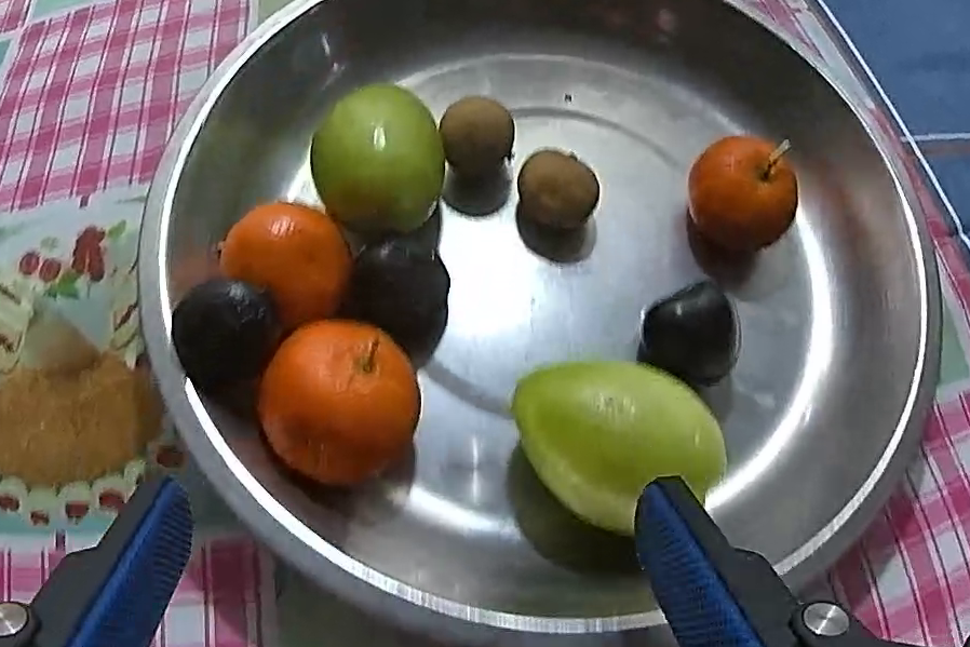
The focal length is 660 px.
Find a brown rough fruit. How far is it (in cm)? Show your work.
Pixel: (558, 187)
Opposite edges: (517, 180), (597, 200)
Size in the image = √((597 − 517)² + (200 − 180)²) = 82 px
Actual size ≈ 2.3 cm
Depth = focal length × actual size ÷ size in the image = 660 × 2.3 ÷ 82 = 18.5 cm
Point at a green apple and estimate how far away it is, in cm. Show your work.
Pixel: (378, 143)
Opposite edges: (310, 158), (444, 158)
Size in the image = 444 − 310 = 134 px
Actual size ≈ 3.6 cm
Depth = focal length × actual size ÷ size in the image = 660 × 3.6 ÷ 134 = 17.7 cm
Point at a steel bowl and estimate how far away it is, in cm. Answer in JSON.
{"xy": [618, 61], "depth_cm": 22.4}
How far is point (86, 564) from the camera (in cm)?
8.2
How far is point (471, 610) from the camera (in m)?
0.122
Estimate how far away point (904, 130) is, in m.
0.213
